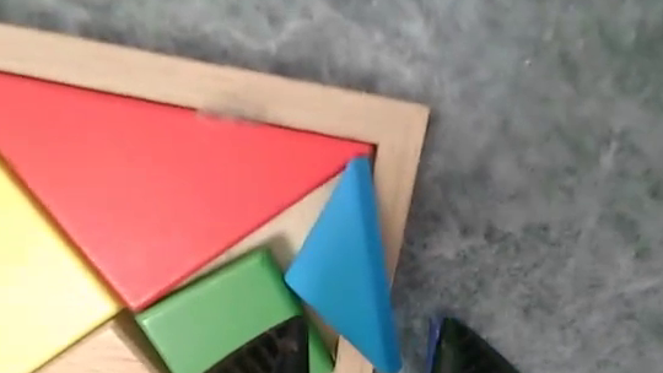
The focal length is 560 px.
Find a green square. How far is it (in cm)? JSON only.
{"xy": [215, 308], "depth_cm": 13.2}
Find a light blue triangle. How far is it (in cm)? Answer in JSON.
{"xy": [348, 266], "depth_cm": 11.9}
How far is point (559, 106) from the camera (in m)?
0.130
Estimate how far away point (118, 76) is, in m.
0.119
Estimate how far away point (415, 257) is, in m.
0.141
